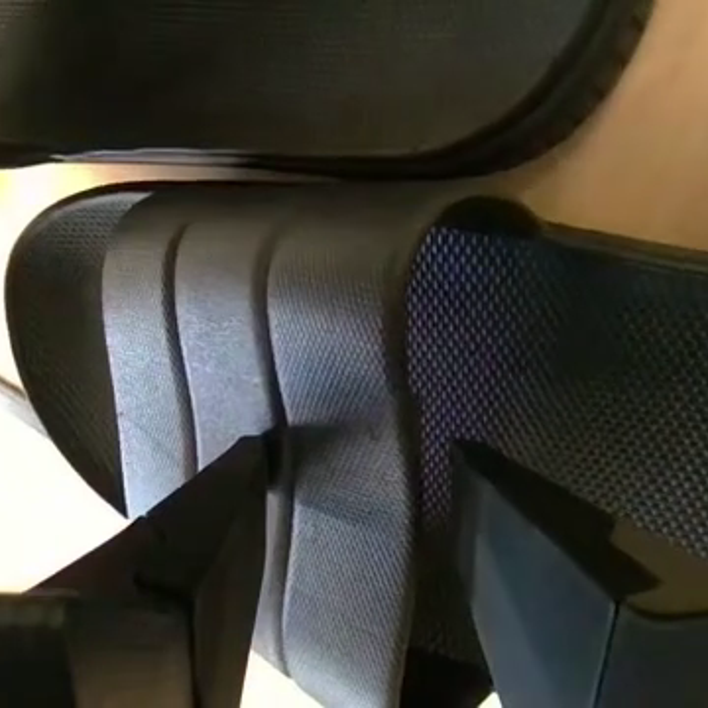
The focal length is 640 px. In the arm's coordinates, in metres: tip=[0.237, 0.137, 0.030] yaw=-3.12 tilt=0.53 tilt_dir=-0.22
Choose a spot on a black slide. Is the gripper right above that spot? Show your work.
Black slide: at (266, 394)
Spot straight below the gripper: (370, 472)
Error right in the image ≈ -0.021 m
Error up in the image ≈ 0.011 m
Image right, in the arm's axes = (cos(yaw), sin(yaw)) = (cos(-3.12), sin(-3.12)) = (-1.000, -0.022)
Image up, in the arm's axes = (-sin(yaw), cos(yaw)) = (0.022, -1.000)
Move = error right · image right + error up · image up = -0.021 · (-1.000, -0.022) + 0.011 · (0.022, -1.000) = (0.021, -0.011) m
New position = tip + move = (0.237, 0.137) + (0.021, -0.011) = (0.258, 0.126) m
Distance to move = √(0.021² + (-0.011)²) = 0.024 m
Lined up (within 0.02 m)? 0.024 ≥ 0.02, so no
